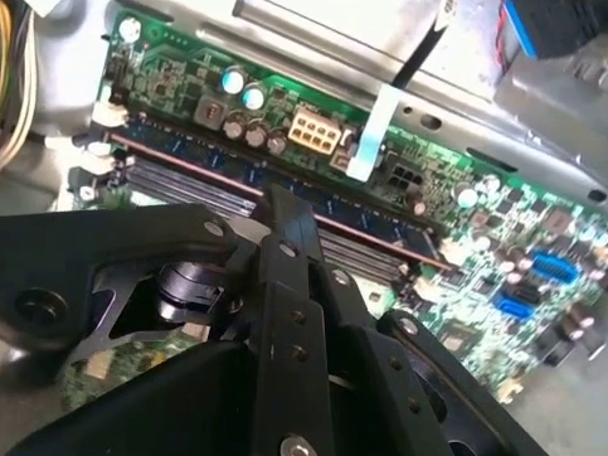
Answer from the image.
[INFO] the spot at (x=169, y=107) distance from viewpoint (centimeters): 20
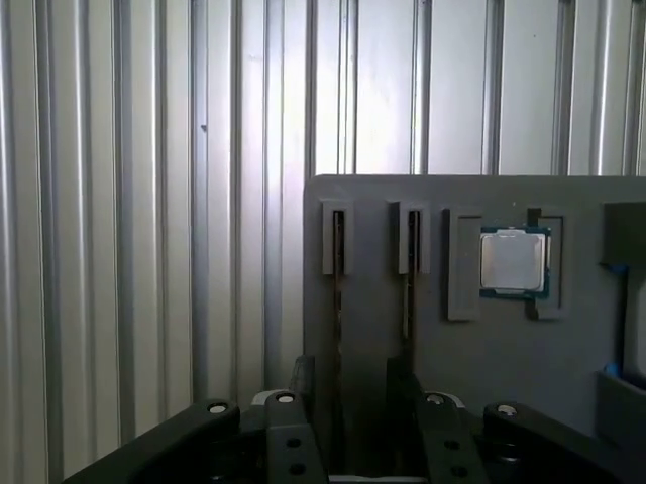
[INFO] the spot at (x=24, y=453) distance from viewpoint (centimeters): 22
